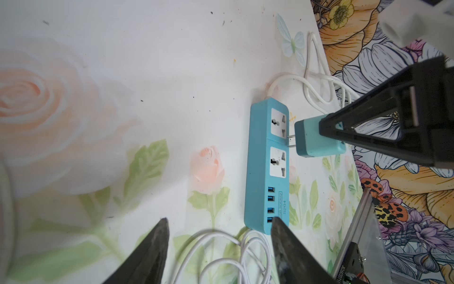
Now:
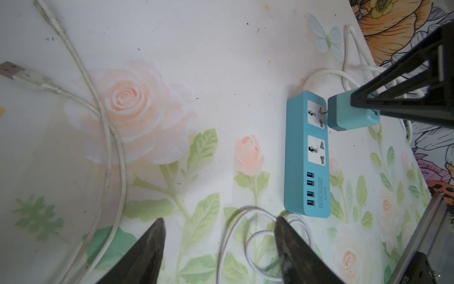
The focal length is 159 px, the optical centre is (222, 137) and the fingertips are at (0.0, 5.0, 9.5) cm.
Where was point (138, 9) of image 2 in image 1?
out of view
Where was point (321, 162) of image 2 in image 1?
[281, 174]
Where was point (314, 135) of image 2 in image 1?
[276, 147]
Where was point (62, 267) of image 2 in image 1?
out of view
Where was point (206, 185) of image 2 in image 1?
[151, 214]
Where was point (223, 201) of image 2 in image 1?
[173, 229]
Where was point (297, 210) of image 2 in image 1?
[257, 228]
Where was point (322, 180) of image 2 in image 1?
[282, 193]
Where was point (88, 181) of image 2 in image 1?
out of view
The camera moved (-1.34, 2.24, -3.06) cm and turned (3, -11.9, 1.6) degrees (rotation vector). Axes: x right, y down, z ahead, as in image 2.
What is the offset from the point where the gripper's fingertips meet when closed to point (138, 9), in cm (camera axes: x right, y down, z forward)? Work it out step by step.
Same point in image 1: out of view, so can't triangulate
Depth ~ 18.8 cm
Right of the camera ~ -9.9 cm
Down from the camera ~ -14.1 cm
Offset = (right, down, depth) - fingertips = (-9.9, -14.1, 18.8) - (0.0, 5.0, 9.5) = (-9.9, -19.1, 9.3) cm
Between the fingers? no
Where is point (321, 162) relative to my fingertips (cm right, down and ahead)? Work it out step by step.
Same point in image 1: (281, 174)
Lens distortion: small
Without the rotation = (281, 174) rotated by (-3, 11.9, -1.6) degrees = (325, 185)
Disparity in y = 185 - 162 = 23 px
Pixels from centre = 185 - 137 = 48 px
Depth = (focal length * move down - pixels from centre * move ahead) / disparity = (159 * 2.24 - 48 * (-3.06)) / 23 = (356.16 - (-146.88)) / 23 = 503.04 / 23 = 21.9 cm
Right of the camera ~ 13.6 cm
Down from the camera ~ 3.2 cm
Offset = (right, down, depth) - fingertips = (13.6, 3.2, 21.9) - (0.0, 5.0, 9.5) = (13.6, -1.8, 12.4) cm
Between the fingers? no
